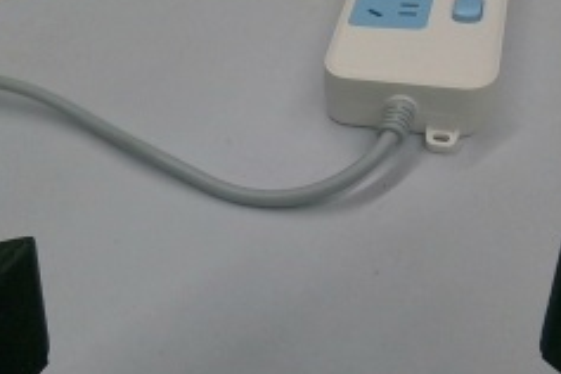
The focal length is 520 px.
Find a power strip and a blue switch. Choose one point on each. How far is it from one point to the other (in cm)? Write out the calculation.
Power strip: at (417, 41), depth: about 21.8 cm
Blue switch: at (394, 5), depth: about 23.3 cm
Gap across the image: about 2.3 cm
Depth gap = 23.3 - 21.8 = 1.5 cm
Total distance = sqrt(gap across the image^2 + depth gap^2) = sqrt(2.3^2 + 1.5^2) = 2.7 cm
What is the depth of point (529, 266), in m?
0.187
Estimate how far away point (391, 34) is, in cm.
22.3
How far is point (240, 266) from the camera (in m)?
0.208
